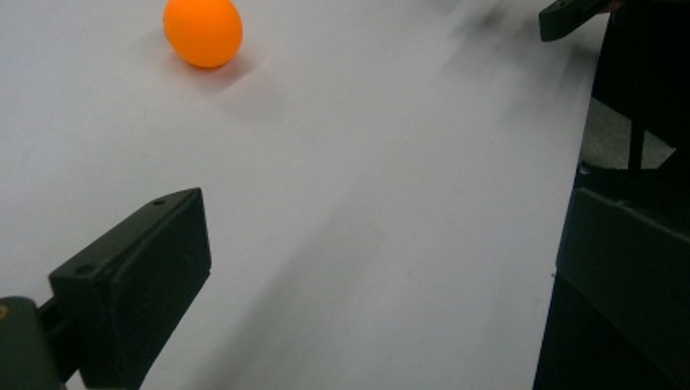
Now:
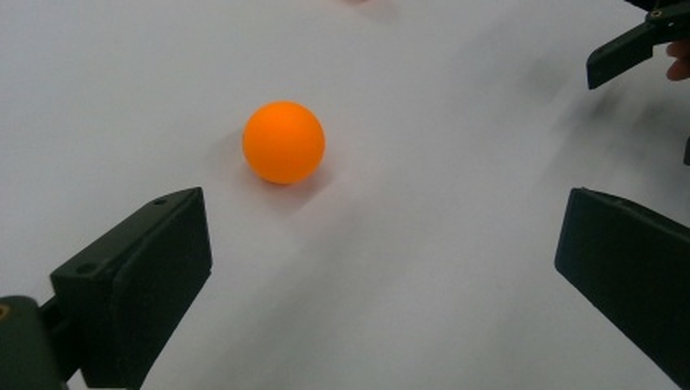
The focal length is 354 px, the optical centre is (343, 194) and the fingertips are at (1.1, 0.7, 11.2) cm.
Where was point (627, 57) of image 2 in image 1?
out of view
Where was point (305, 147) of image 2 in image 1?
[225, 32]
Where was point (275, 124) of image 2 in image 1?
[195, 9]
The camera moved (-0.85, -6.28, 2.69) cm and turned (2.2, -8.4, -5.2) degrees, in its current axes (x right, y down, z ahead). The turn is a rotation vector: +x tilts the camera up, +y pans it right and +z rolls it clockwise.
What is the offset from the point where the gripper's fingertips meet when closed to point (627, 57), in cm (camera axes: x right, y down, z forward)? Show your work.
In image 1: out of view, so can't triangulate
Estimated depth: about 21.9 cm
Right of the camera: about 17.8 cm
Down from the camera: about -8.6 cm
From the fingertips = (right, down, depth) - fingertips = (17.8, -8.6, 21.9) - (1.1, 0.7, 11.2) = (16.7, -9.3, 10.7) cm
Is that point where the fingertips would close? no
